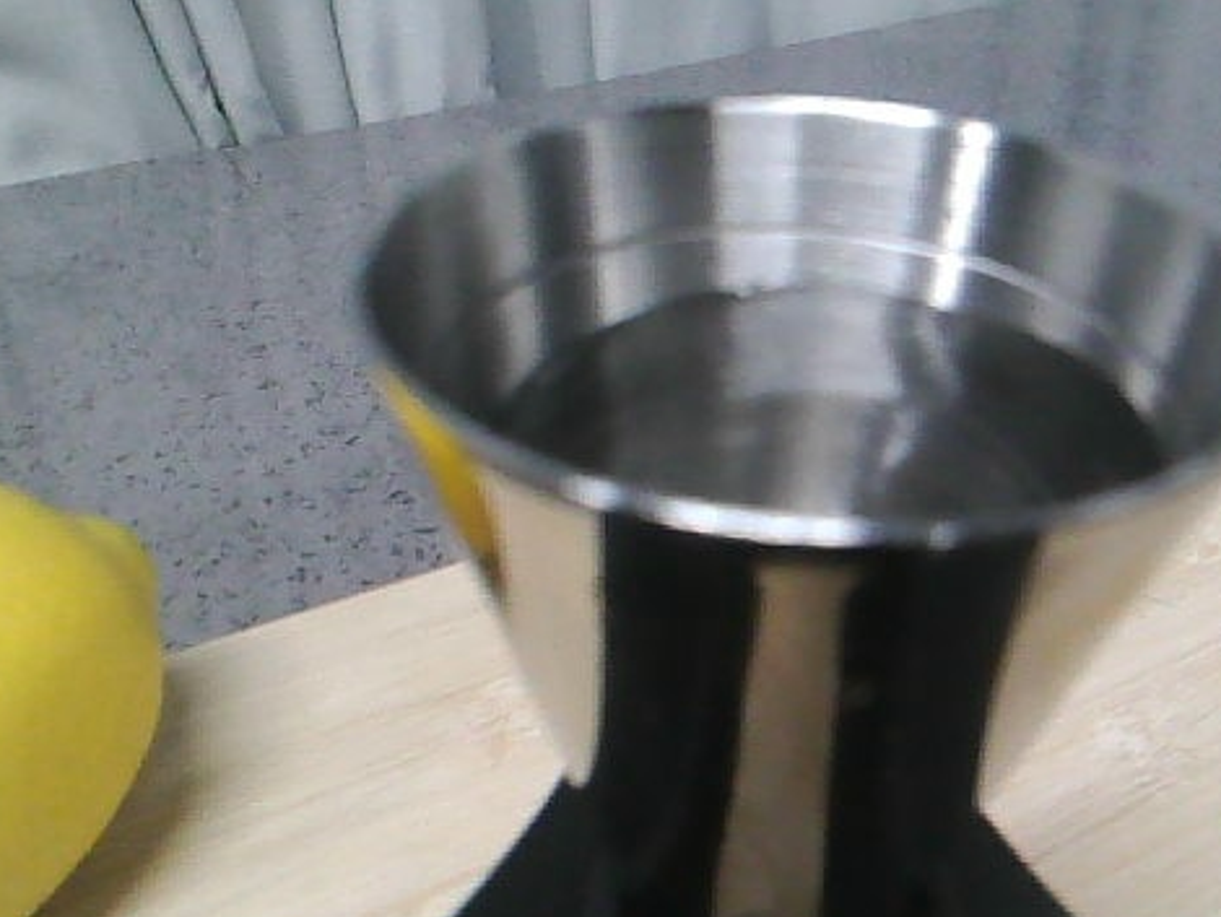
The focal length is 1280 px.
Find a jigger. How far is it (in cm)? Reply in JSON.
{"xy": [840, 401], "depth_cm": 9.8}
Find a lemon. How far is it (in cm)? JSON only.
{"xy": [42, 596], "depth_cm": 17.5}
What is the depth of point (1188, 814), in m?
0.21
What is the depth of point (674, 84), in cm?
58.7
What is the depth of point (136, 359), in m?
0.38
